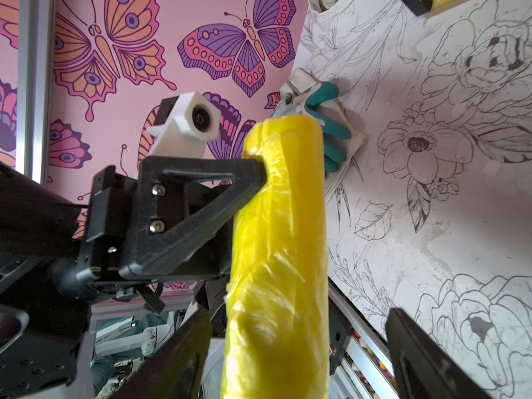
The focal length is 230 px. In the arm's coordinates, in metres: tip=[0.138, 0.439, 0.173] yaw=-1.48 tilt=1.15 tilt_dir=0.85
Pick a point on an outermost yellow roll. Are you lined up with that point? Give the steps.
Outermost yellow roll: pixel (276, 297)
Where the gripper would land if lowered straight down: (470, 294)
Offset right in the image ≈ -0.010 m
Offset up in the image ≈ 0.009 m
Image right, in the arm's axes = (cos(yaw), sin(yaw)) = (cos(-1.48), sin(-1.48)) = (0.091, -0.996)
Image up, in the arm's axes = (-sin(yaw), cos(yaw)) = (0.996, 0.091)
Move = offset right * image right + offset up * image up = -0.010 * (0.091, -0.996) + 0.009 * (0.996, 0.091) = (0.008, 0.011) m
Target = tip + move = (0.138, 0.439) + (0.008, 0.011) = (0.146, 0.450) m
Length of the move = sqrt(0.008^2 + 0.011^2) = 0.014 m
Lined up (within 0.02 m)? 0.014 < 0.02, so yes
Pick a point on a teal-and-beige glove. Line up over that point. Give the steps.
Teal-and-beige glove: pixel (324, 91)
Where the gripper would land if lowered straight down: (470, 294)
Offset right in the image ≈ -0.127 m
Offset up in the image ≈ 0.239 m
Image right, in the arm's axes = (cos(yaw), sin(yaw)) = (cos(-1.48), sin(-1.48)) = (0.091, -0.996)
Image up, in the arm's axes = (-sin(yaw), cos(yaw)) = (0.996, 0.091)
Move = offset right * image right + offset up * image up = -0.127 * (0.091, -0.996) + 0.239 * (0.996, 0.091) = (0.226, 0.148) m
Target = tip + move = (0.138, 0.439) + (0.226, 0.148) = (0.364, 0.587) m
Length of the move = sqrt(0.226^2 + 0.148^2) = 0.270 m
Lined up before moving (within 0.02 m)? 0.270 >= 0.02, so no
